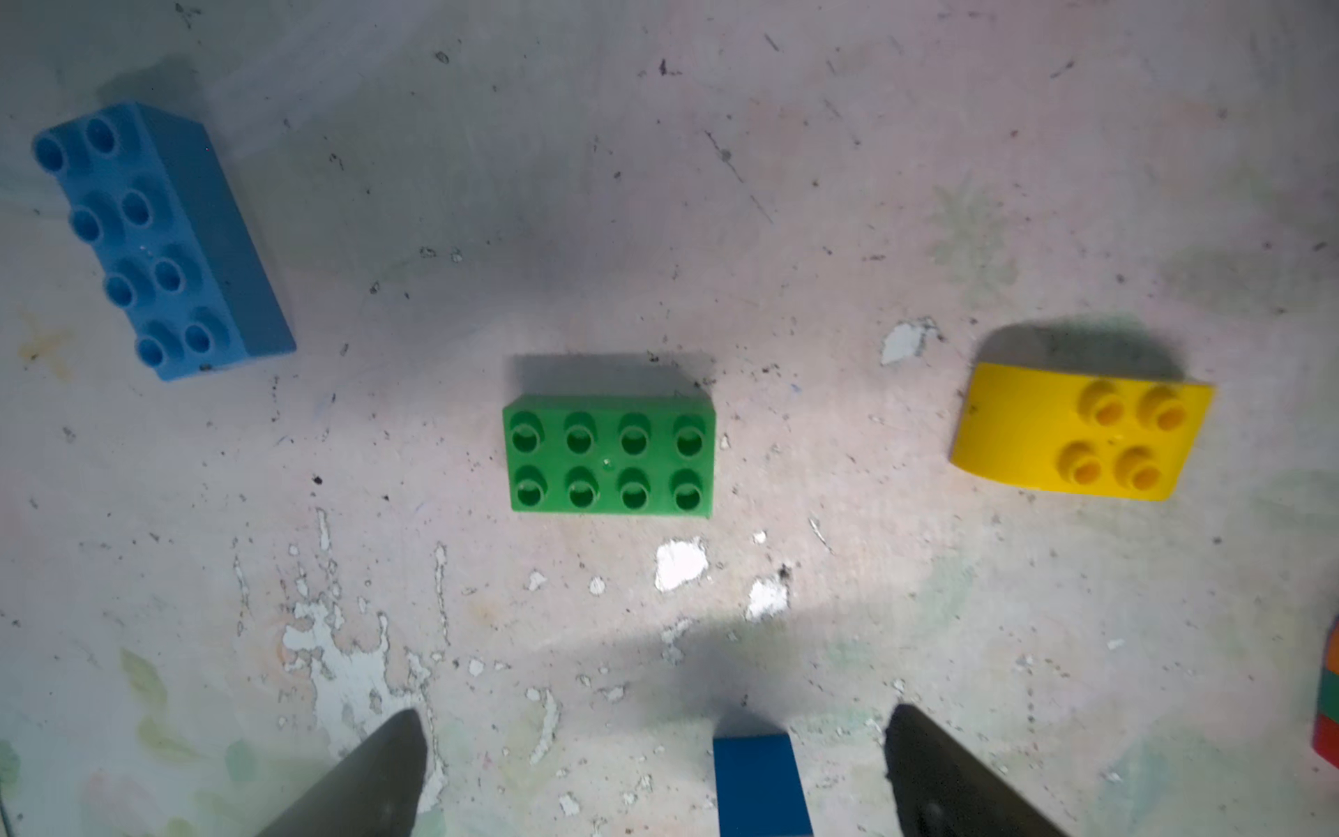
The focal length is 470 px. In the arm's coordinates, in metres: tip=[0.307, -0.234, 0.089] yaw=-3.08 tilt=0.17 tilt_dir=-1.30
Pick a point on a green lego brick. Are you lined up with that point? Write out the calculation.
Green lego brick: at (602, 455)
Spot straight below the gripper: (663, 529)
Gap right in the picture ≈ -0.018 m
Gap up in the picture ≈ 0.032 m
Picture right, in the arm's axes = (cos(yaw), sin(yaw)) = (cos(-3.08), sin(-3.08)) = (-0.998, -0.062)
Picture up, in the arm's axes = (-sin(yaw), cos(yaw)) = (0.062, -0.998)
Move = gap right × picture right + gap up × picture up = -0.018 × (-0.998, -0.062) + 0.032 × (0.062, -0.998) = (0.020, -0.031) m
New position = tip + move = (0.307, -0.234) + (0.020, -0.031) = (0.327, -0.265) m
Length of the move = √(0.020² + (-0.031)²) = 0.037 m
Lined up (within 0.02 m)? 0.037 ≥ 0.02, so no
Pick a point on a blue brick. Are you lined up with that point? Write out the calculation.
Blue brick: at (132, 161)
Spot straight below the gripper: (663, 529)
Gap right in the picture ≈ -0.142 m
Gap up in the picture ≈ 0.110 m
Picture right, in the arm's axes = (cos(yaw), sin(yaw)) = (cos(-3.08), sin(-3.08)) = (-0.998, -0.062)
Picture up, in the arm's axes = (-sin(yaw), cos(yaw)) = (0.062, -0.998)
Move = gap right × picture right + gap up × picture up = -0.142 × (-0.998, -0.062) + 0.110 × (0.062, -0.998) = (0.149, -0.101) m
New position = tip + move = (0.307, -0.234) + (0.149, -0.101) = (0.456, -0.335) m
Length of the move = √(0.149² + (-0.101)²) = 0.180 m
Lined up (within 0.02 m)? 0.180 ≥ 0.02, so no
